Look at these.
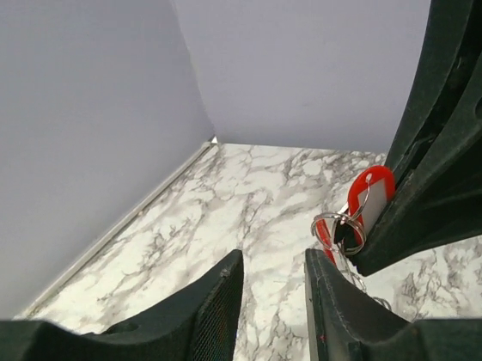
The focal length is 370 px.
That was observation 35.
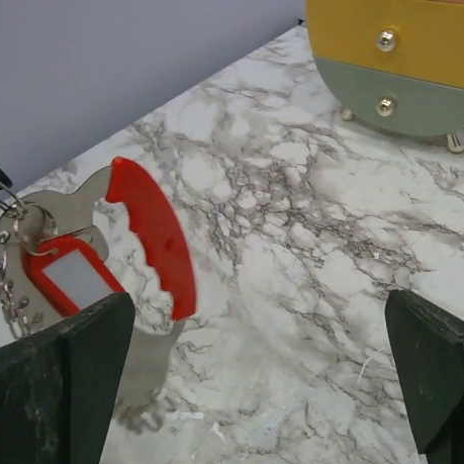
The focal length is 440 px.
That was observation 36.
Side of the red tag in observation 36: left.
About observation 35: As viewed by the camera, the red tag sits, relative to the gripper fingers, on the right.
